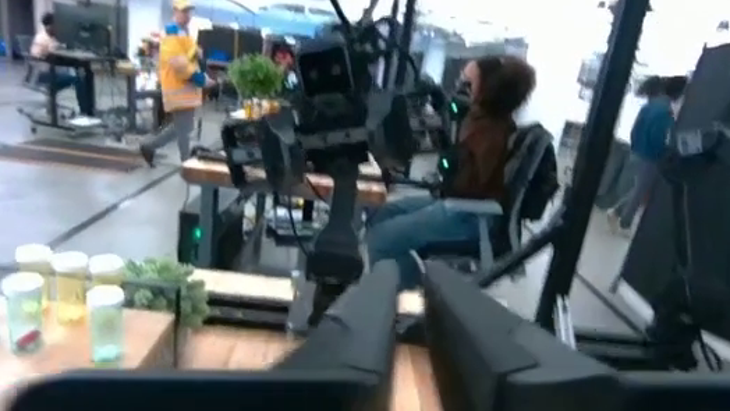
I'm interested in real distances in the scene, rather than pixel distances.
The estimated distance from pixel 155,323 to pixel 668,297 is 789 mm.
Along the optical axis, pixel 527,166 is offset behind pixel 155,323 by 1482 mm.
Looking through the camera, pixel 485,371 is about 65 mm away.
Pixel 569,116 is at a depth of 4760 mm.
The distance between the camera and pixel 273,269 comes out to 2433 mm.
